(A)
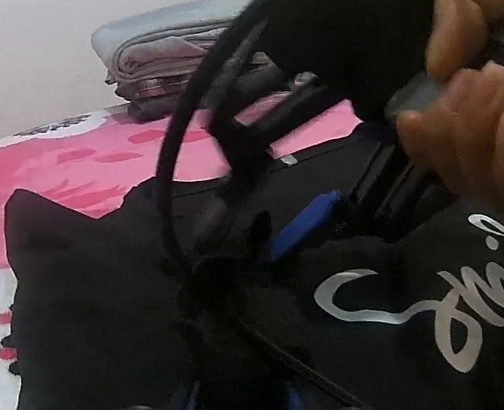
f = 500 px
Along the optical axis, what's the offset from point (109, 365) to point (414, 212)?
2.5 inches more distance.

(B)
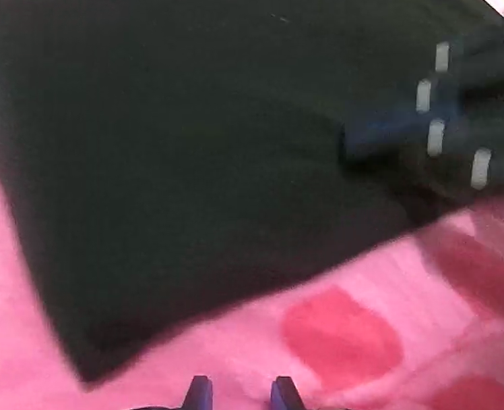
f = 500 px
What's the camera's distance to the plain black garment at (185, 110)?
Approximately 9.7 inches.

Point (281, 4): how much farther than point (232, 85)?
2.8 inches behind.

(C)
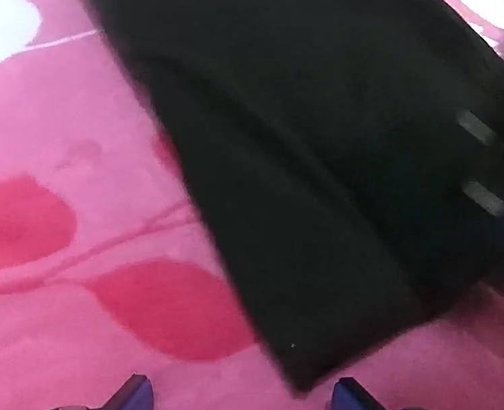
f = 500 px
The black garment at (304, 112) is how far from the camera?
Roughly 8.8 inches.

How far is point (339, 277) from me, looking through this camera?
The depth is 7.2 inches.

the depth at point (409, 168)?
Somewhere near 8.4 inches.

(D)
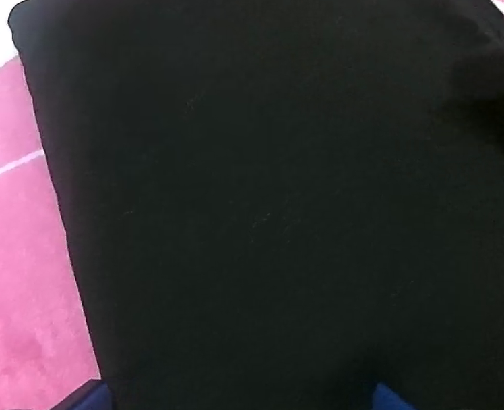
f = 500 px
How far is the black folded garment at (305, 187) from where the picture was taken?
Approximately 7.0 inches.

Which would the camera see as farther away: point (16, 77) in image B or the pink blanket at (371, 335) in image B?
The farther one is point (16, 77) in image B.

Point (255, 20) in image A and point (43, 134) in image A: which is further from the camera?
Point (43, 134) in image A is further away.

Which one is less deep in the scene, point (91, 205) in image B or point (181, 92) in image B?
Looks like point (91, 205) in image B.

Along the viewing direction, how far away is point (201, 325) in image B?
7.2 inches from the camera.

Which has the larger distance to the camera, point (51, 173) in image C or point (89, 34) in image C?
The more distant is point (89, 34) in image C.

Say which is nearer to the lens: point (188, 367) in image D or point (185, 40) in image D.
Point (188, 367) in image D, by the look of it.

